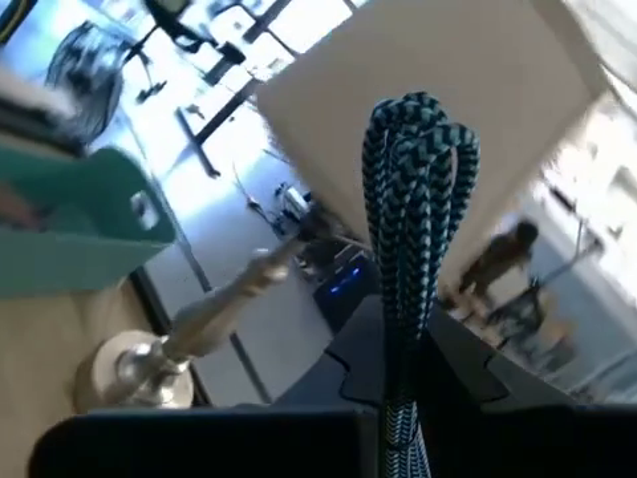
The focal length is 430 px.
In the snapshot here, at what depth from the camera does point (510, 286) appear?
3.091m

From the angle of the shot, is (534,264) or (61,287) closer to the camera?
(61,287)

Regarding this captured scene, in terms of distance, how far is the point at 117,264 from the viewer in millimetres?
545

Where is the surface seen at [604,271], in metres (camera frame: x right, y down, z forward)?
(2.226, 0.254, 3.108)

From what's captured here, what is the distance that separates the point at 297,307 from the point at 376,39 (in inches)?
102.76

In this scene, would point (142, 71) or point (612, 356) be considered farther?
point (142, 71)

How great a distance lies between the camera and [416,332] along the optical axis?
0.084 meters

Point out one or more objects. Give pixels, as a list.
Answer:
- teal-and-black braided USB cable (413, 173)

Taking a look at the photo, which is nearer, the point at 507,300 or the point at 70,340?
the point at 70,340

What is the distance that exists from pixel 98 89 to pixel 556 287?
3.337 m

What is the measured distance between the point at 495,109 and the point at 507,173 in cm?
4.5

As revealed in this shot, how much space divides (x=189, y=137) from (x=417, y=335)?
362.4 centimetres

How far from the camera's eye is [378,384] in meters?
0.063

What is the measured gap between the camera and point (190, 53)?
3.485m

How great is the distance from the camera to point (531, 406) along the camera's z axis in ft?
0.175

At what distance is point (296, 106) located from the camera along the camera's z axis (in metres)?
0.338

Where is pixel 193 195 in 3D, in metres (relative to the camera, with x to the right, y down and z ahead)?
(-0.803, -0.280, 2.880)

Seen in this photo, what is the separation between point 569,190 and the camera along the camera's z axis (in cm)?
325.5
